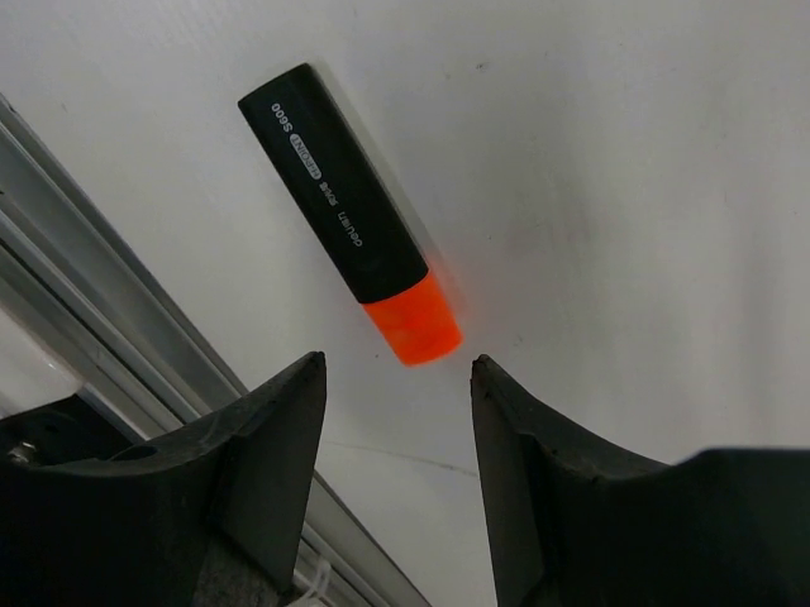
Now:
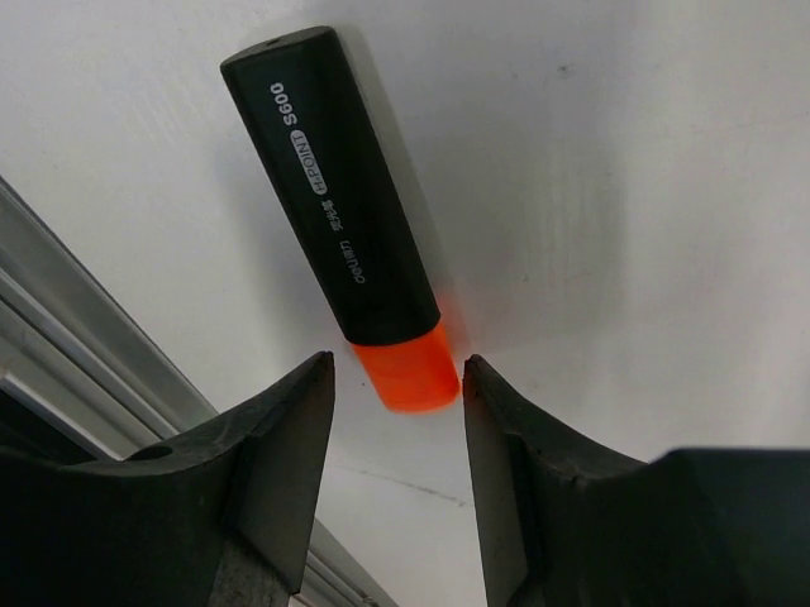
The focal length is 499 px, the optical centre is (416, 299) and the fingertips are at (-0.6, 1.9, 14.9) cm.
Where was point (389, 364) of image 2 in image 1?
[395, 316]
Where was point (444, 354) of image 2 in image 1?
[438, 304]
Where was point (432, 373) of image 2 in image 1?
[433, 321]
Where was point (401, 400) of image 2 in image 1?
[413, 350]
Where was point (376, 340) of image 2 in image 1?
[380, 295]
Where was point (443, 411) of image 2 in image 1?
[451, 357]
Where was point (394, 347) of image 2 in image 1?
[395, 298]
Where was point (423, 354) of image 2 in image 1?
[421, 303]
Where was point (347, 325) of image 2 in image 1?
[355, 286]
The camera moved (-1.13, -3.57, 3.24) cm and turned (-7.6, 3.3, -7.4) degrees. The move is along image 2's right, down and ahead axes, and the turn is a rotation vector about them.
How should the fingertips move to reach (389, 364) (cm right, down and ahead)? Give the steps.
In image 1: (395, 316)
Lens distortion: small
Without the rotation = (395, 316) rotated by (7.6, -3.3, 7.4) degrees = (368, 245)
Shift in y = 245 - 364 = -119 px
Pixels from centre = 245 - 299 = -54 px
Depth = (focal length · move down - pixels from centre · move ahead) / shift = (499 · (-3.57) - (-54) · 3.24) / (-119) = (-1781.43 - (-174.96)) / (-119) = -1606.47 / (-119) = 13.5 cm
Right of the camera = (x - centre x) · depth / focal length = (389 - 416) · 13.5 / 499 = -0.7 cm
Down from the camera = (y - centre y) · depth / focal length = (364 - 299) · 13.5 / 499 = 1.8 cm
Offset = (right, down, depth) - fingertips = (-0.7, 1.8, 13.5) - (-0.6, 1.9, 14.9) = (-0.1, -0.1, -1.4) cm
Between the fingers? maybe
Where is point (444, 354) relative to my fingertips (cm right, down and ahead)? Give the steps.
In image 1: (438, 304)
Lens distortion: small
Without the rotation = (438, 304) rotated by (7.6, -3.3, 7.4) degrees = (413, 239)
Shift in y = 239 - 354 = -115 px
Pixels from centre = 239 - 299 = -60 px
Depth = (focal length · move down - pixels from centre · move ahead) / shift = (499 · (-3.57) - (-60) · 3.24) / (-115) = (-1781.43 - (-194.4)) / (-115) = -1587.03 / (-115) = 13.8 cm
Right of the camera = (x - centre x) · depth / focal length = (444 - 416) · 13.8 / 499 = 0.8 cm
Down from the camera = (y - centre y) · depth / focal length = (354 - 299) · 13.8 / 499 = 1.5 cm
Offset = (right, down, depth) - fingertips = (0.8, 1.5, 13.8) - (-0.6, 1.9, 14.9) = (1.4, -0.4, -1.1) cm
Between the fingers? maybe
